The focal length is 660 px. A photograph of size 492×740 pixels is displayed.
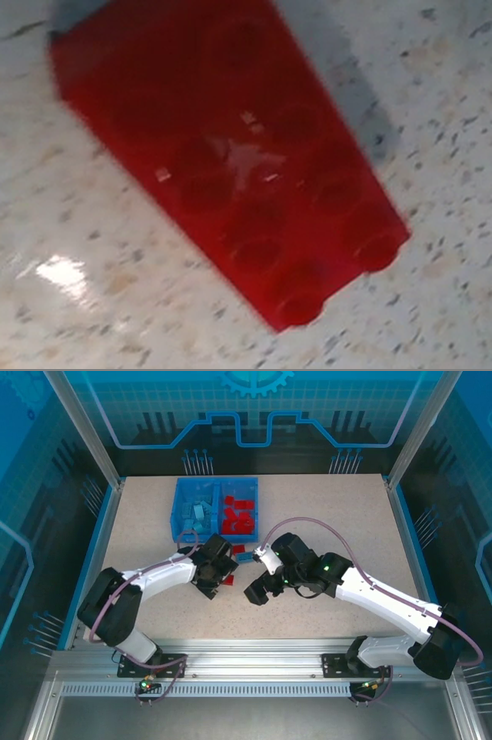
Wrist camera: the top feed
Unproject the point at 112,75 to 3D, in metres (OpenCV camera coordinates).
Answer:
(-0.018, -0.015, 0.087)

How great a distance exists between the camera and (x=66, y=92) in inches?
3.44

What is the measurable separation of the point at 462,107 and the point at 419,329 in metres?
0.062

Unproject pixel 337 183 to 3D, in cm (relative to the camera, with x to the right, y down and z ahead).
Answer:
(1.5, 0.0, 10.7)

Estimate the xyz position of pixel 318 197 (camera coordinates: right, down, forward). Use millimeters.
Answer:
(12, 2, 108)

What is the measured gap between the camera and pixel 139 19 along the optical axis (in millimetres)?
90

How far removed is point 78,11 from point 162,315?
0.219ft

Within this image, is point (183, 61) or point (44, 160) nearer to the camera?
point (183, 61)

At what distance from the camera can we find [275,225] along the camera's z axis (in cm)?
10.8

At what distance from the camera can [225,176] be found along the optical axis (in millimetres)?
101

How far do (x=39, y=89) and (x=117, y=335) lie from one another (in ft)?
0.188

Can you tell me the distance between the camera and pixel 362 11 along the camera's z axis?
0.116 m

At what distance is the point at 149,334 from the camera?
14.0cm

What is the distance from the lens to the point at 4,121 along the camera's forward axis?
10.4 centimetres

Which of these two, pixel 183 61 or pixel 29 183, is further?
pixel 29 183

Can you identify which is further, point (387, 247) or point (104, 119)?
point (387, 247)

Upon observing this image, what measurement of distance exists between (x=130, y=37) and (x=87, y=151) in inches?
1.22

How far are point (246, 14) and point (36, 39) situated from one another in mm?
34

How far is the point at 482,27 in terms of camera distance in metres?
0.128

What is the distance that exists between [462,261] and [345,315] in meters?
0.032

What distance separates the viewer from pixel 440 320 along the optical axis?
172 mm
